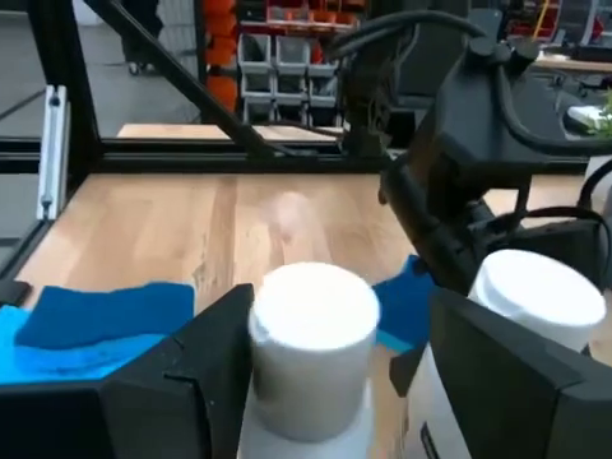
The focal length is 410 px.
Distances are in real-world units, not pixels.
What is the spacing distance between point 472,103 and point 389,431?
193 mm

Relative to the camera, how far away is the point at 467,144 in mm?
193

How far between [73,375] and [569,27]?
475.7cm

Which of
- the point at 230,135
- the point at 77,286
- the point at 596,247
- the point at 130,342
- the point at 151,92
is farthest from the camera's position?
the point at 151,92

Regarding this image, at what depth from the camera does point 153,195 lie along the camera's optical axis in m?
0.48

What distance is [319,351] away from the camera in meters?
0.08

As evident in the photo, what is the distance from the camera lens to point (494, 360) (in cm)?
7.6

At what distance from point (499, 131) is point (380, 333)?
0.577ft

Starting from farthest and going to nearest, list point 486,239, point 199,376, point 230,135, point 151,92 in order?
1. point 151,92
2. point 230,135
3. point 486,239
4. point 199,376

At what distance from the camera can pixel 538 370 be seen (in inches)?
2.53

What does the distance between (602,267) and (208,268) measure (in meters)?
0.29

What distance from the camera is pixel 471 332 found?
0.08 meters

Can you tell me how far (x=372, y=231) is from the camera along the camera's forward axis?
0.45m

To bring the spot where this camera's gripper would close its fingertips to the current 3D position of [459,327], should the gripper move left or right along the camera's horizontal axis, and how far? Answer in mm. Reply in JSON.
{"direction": "right", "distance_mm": 22}

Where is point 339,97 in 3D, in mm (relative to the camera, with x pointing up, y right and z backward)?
(171, 44, -534)

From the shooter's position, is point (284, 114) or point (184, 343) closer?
point (184, 343)

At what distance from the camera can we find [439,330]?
9.8 centimetres

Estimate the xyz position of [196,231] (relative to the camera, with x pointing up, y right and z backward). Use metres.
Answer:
(-0.002, -0.113, -0.426)

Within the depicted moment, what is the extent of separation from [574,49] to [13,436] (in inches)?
103.76

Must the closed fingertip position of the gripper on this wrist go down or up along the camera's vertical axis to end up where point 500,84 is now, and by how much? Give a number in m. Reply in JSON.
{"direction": "up", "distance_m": 0.090}

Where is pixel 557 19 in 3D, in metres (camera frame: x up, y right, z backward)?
(1.973, 2.369, -3.848)

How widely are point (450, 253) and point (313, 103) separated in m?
1.96

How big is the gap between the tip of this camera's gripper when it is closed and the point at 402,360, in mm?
122

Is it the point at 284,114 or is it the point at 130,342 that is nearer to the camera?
the point at 130,342

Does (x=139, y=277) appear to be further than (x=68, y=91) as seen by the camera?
No

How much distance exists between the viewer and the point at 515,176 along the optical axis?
0.20m

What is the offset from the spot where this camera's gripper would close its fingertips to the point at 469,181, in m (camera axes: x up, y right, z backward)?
(0.044, 0.073, -0.102)
